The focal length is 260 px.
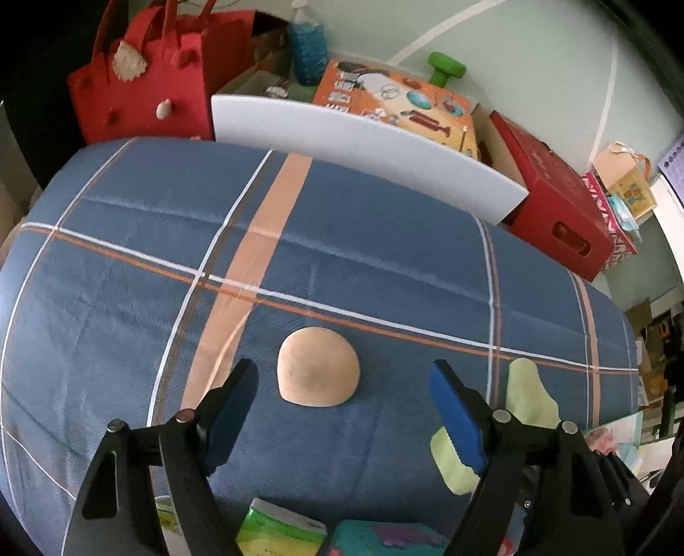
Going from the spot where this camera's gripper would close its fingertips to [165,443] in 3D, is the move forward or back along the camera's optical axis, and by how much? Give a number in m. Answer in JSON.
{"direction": "back", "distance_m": 0.076}

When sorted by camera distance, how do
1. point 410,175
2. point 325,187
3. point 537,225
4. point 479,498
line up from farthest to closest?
point 537,225
point 410,175
point 325,187
point 479,498

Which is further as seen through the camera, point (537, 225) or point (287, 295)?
point (537, 225)

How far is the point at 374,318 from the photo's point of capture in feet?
0.597

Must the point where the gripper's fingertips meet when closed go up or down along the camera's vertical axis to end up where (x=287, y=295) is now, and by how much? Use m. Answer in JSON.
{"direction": "up", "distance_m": 0.034}

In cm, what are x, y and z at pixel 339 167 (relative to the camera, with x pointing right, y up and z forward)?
(-0.1, 12.8, 24.2)

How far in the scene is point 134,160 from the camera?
193 mm

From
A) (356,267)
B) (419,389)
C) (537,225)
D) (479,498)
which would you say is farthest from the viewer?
(537,225)

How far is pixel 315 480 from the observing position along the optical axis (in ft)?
0.432

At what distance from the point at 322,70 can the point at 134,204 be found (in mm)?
402

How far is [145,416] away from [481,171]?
0.386m

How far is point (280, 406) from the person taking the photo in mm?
146

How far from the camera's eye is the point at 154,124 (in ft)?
0.768

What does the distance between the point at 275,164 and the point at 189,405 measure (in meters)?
0.217

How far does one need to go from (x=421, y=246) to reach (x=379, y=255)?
4.4 centimetres

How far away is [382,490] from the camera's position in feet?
0.445

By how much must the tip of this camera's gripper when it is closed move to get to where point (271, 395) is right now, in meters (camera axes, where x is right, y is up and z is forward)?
(-0.042, -0.026, 0.017)

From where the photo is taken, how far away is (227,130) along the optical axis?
25.0 centimetres

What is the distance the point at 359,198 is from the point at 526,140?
432mm

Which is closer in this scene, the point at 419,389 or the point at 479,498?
the point at 479,498

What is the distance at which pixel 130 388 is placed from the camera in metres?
0.123

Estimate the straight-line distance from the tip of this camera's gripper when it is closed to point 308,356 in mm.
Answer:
24

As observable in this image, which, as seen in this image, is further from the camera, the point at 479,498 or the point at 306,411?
the point at 306,411

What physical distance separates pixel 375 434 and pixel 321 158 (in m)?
0.274

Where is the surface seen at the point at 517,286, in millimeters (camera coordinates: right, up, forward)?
(186, 8, 233)

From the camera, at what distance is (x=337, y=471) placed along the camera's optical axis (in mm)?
137

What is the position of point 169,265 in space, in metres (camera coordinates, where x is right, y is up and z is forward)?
(-0.124, 0.021, 0.161)
